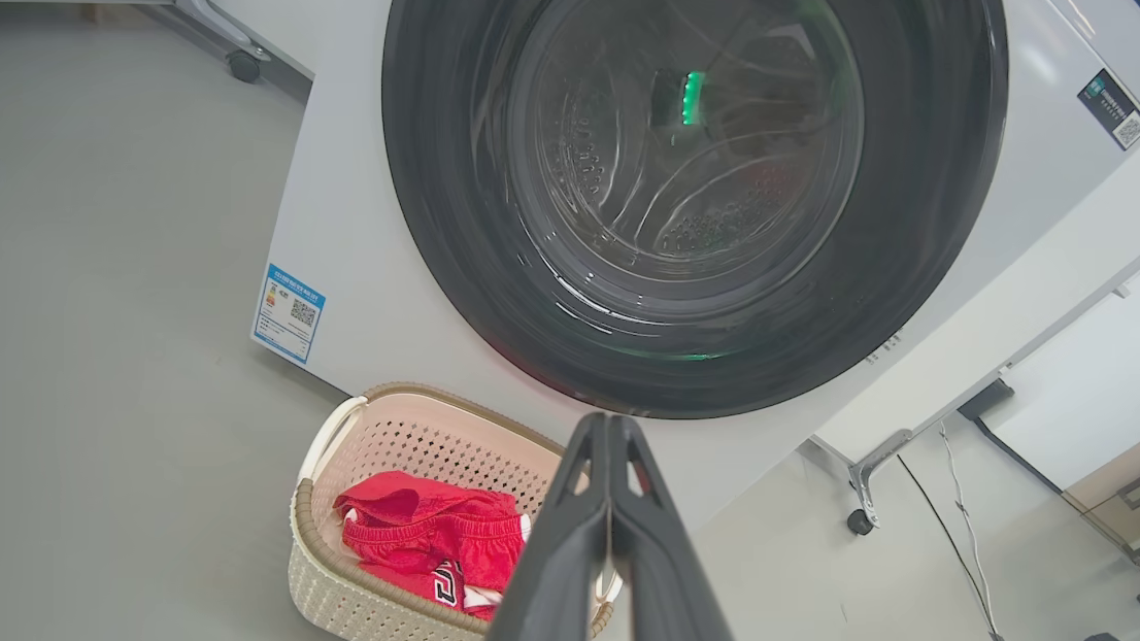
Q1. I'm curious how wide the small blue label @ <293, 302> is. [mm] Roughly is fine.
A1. Roughly 65 millimetres.

